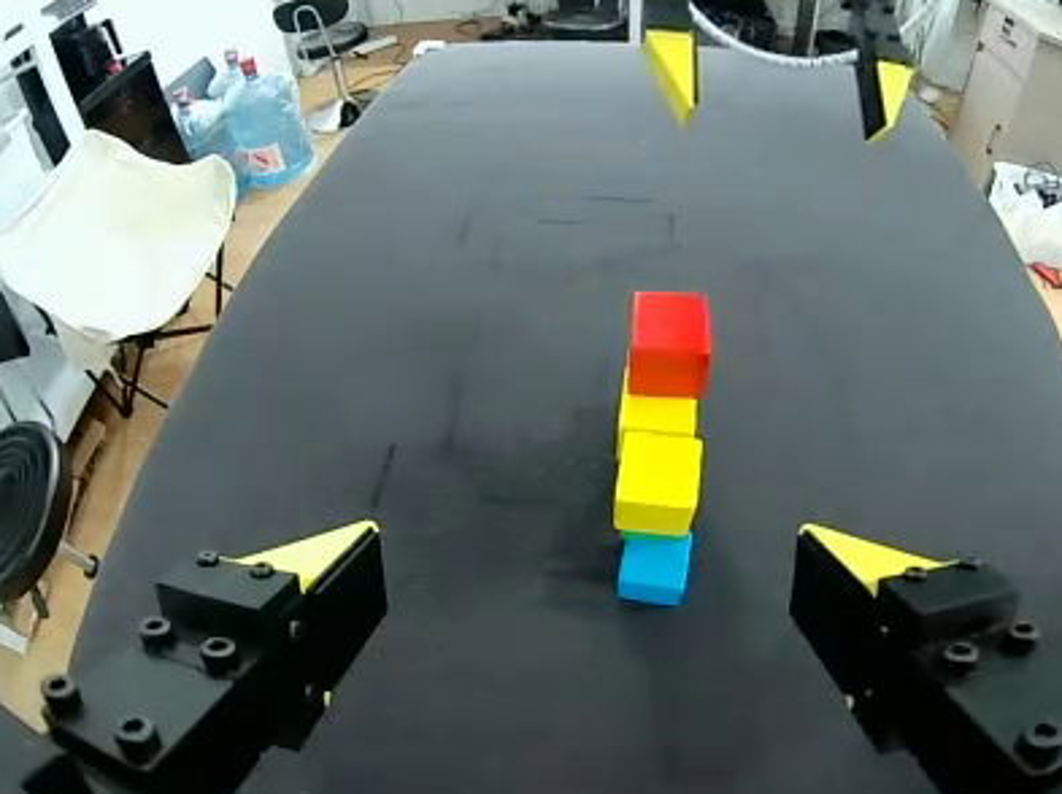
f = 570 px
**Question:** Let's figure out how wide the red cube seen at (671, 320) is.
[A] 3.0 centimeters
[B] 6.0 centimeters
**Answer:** [A]

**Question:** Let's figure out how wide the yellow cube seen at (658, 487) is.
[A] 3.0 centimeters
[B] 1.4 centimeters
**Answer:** [A]

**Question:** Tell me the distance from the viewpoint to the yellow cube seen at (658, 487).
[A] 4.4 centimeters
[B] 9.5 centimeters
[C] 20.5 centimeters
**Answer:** [C]

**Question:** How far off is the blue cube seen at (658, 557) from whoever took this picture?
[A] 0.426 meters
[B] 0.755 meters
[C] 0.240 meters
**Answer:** [C]

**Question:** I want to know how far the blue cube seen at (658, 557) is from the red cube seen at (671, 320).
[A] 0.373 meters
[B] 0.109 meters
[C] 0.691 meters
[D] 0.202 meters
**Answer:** [B]

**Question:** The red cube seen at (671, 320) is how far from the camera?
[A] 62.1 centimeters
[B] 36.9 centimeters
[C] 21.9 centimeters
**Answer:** [C]

